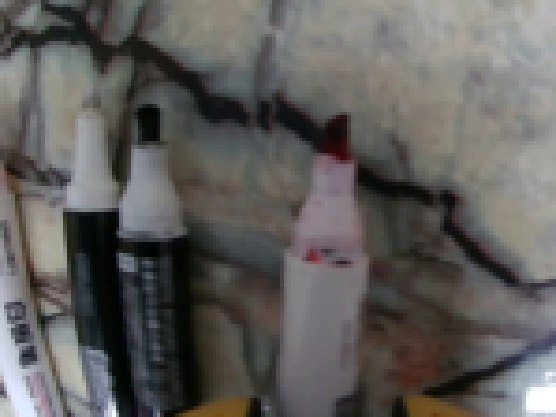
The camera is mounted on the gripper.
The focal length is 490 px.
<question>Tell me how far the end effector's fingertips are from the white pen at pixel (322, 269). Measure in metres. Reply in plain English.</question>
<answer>Approximately 0.032 m.</answer>
